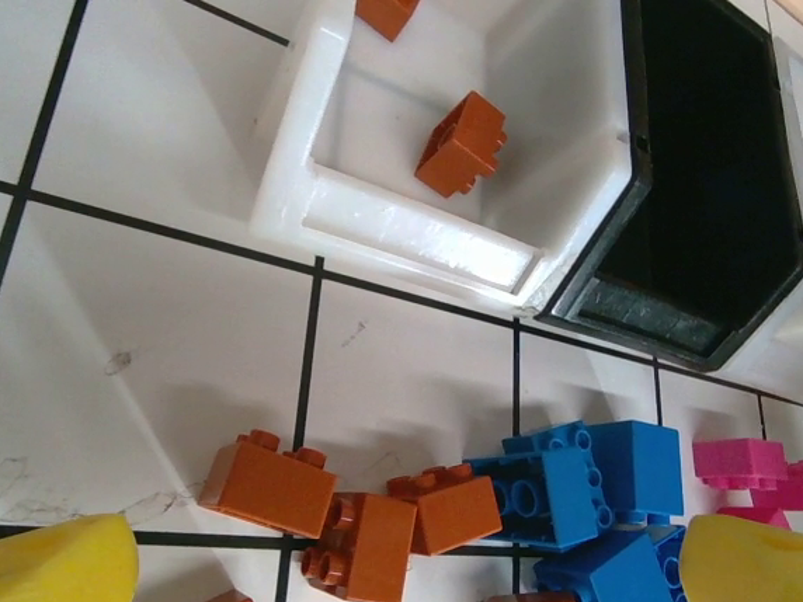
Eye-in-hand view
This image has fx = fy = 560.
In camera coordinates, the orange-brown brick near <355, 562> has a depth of 16.5 centimeters.
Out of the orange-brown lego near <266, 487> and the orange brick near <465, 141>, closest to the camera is the orange-brown lego.
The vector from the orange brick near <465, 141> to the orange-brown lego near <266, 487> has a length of 15.6 centimeters.
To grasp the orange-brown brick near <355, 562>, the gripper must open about 2.9 centimeters.
